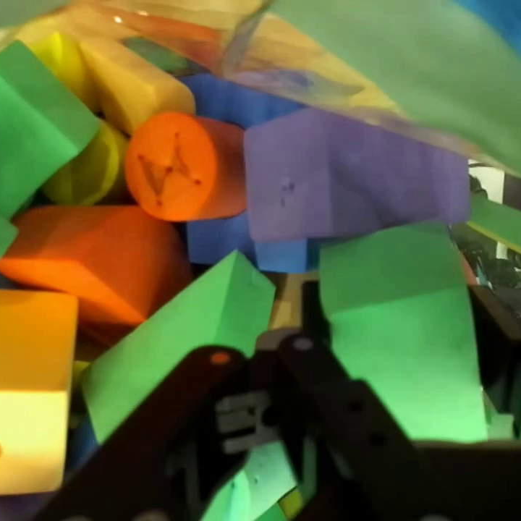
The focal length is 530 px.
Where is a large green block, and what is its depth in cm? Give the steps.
Location: (217, 313)
Opposite edges: (91, 419), (269, 281)
Apparent size = sqrt((269 - 91)^2 + (419 - 281)^2) = 225 px
Real size: about 8.3 cm
Depth = focal length * real size / apparent size = 530 * 8.3 / 225 = 19.6 cm
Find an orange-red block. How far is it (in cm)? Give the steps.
Location: (101, 254)
Opposite edges: (29, 210), (165, 302)
Apparent size = sqrt((165 - 29)^2 + (302 - 210)^2) = 164 px
Real size: about 6.1 cm
Depth = focal length * real size / apparent size = 530 * 6.1 / 164 = 19.7 cm
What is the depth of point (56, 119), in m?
0.19
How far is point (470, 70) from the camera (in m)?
0.10
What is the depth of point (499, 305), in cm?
15.0
